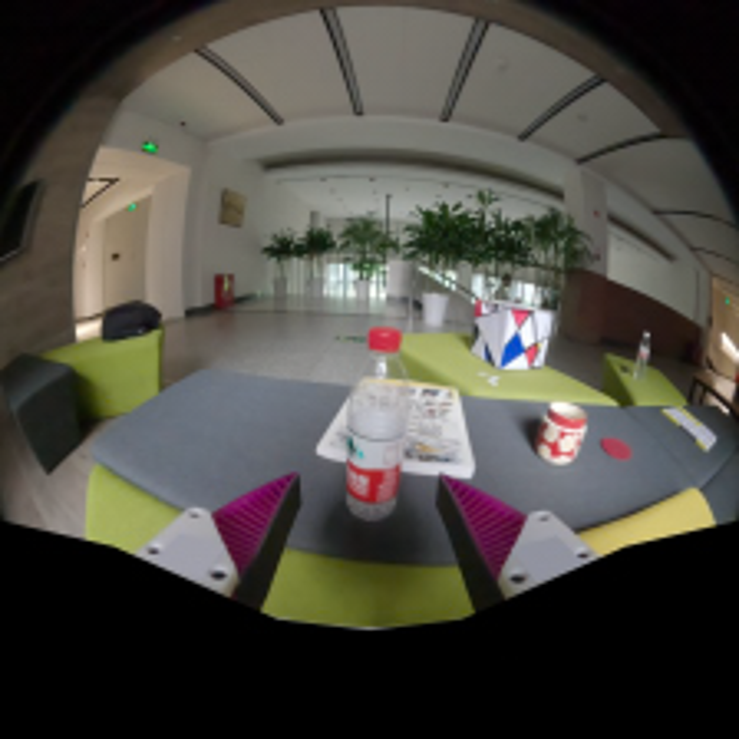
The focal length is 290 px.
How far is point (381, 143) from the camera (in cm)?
384.5
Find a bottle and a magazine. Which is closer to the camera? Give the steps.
Bottle: at (377, 404), depth ≈ 27.3 cm
Magazine: at (437, 440), depth ≈ 47.5 cm
Compare the depths: 27.3 < 47.5
Closer to the camera: bottle
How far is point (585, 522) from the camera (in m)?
0.271
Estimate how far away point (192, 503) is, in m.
0.297
